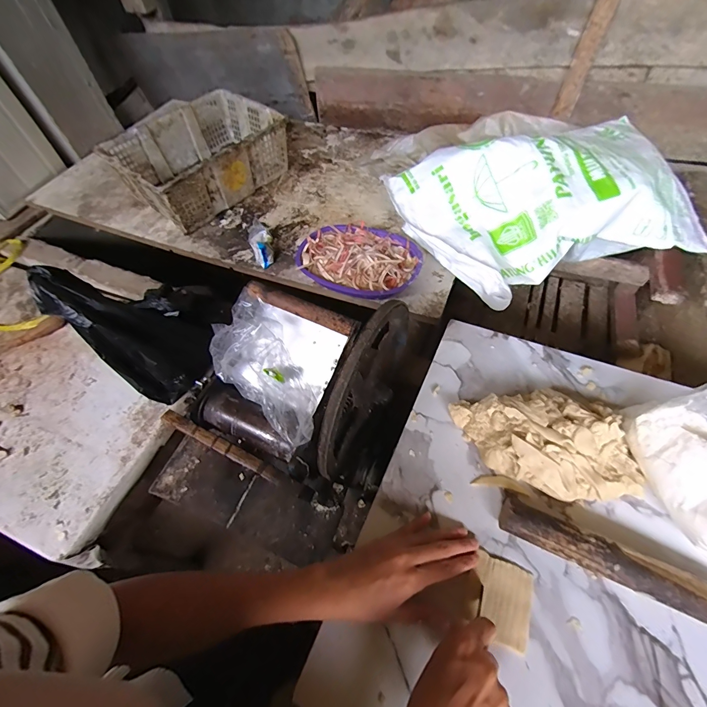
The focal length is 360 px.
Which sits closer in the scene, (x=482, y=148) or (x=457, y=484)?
(x=457, y=484)

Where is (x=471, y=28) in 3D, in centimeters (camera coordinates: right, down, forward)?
(34.4, -94.4, 103.7)

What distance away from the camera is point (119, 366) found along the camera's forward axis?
0.701 metres

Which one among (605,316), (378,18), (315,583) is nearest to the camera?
(315,583)

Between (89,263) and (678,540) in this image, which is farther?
(89,263)

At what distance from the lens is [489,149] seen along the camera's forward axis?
83.8cm

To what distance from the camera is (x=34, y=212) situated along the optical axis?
1.144m

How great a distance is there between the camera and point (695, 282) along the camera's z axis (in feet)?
2.786

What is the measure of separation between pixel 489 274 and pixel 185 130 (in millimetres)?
1075

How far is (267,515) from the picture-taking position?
635mm

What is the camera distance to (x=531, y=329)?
3.312 ft

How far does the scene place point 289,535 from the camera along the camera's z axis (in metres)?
0.615

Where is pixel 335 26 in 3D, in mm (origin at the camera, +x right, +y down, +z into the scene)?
(-58, -1037, 1132)

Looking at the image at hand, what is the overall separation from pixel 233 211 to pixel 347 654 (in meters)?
1.108

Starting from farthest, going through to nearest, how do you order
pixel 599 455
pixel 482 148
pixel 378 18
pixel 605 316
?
pixel 378 18, pixel 605 316, pixel 482 148, pixel 599 455

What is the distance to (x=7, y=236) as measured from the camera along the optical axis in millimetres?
1130

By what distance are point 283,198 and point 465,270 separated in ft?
2.109

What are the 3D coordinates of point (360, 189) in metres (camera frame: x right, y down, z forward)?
(0.023, -0.520, 1.133)

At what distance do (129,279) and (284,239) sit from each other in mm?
449

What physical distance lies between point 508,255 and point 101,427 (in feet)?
3.293

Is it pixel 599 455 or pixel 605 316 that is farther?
pixel 605 316

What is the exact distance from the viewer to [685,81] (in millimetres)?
1007

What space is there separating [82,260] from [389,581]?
119.0 centimetres
